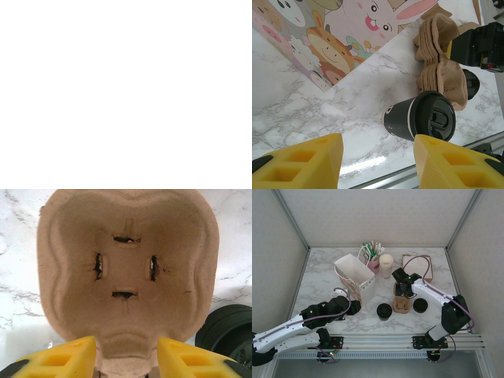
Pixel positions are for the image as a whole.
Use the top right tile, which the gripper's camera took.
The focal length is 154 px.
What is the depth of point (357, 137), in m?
0.286
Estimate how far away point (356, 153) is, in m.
0.281
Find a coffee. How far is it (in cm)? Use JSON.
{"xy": [421, 120], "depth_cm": 21.4}
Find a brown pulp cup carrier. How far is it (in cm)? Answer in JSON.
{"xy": [441, 71], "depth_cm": 33.2}
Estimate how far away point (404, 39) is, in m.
0.384
